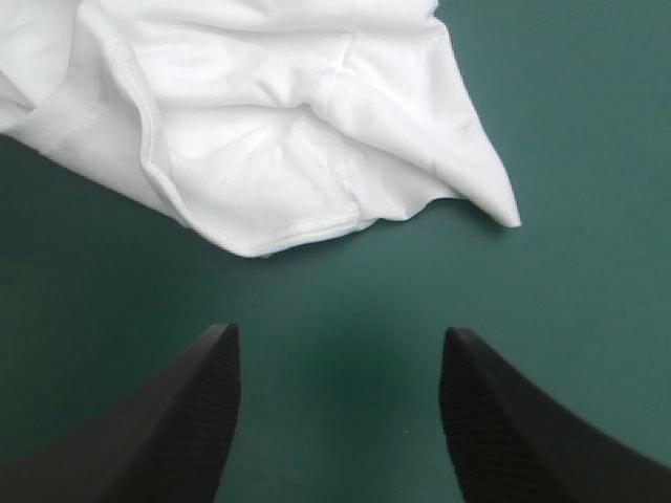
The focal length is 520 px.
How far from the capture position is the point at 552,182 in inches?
10.68

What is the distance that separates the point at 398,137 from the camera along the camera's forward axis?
26.3 centimetres

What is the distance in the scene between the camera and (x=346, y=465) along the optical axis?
9.88 inches

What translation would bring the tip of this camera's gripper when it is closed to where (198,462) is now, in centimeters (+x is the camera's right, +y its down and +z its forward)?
(-2.6, 1.0, -2.9)

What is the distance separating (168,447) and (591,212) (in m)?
0.250

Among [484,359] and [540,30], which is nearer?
[484,359]

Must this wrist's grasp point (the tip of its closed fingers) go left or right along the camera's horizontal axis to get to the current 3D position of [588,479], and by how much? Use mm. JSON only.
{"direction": "right", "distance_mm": 30}

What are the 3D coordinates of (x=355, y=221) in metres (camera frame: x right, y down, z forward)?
(0.011, -0.003, 0.262)

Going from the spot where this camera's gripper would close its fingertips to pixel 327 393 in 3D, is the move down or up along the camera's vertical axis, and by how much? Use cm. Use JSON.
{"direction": "down", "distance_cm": 5.1}

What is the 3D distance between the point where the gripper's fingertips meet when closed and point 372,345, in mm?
142

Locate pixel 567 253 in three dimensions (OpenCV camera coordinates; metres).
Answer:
(0.118, 0.013, 0.264)

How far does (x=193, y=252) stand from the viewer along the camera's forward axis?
0.901 feet

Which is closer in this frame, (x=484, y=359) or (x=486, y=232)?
(x=484, y=359)

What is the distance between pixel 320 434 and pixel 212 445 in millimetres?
165

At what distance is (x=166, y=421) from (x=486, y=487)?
56mm

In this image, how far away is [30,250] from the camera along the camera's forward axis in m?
0.279

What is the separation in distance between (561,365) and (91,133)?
0.855 feet

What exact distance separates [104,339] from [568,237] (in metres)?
0.243

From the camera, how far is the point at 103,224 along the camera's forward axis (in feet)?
0.918

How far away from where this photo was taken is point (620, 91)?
278mm

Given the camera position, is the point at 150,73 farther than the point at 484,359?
Yes

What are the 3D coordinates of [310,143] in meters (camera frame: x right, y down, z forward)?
(-0.012, -0.045, 0.274)

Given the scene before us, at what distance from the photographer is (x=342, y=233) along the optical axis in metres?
0.263

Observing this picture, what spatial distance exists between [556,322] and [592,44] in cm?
15.2

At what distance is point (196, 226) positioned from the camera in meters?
0.253
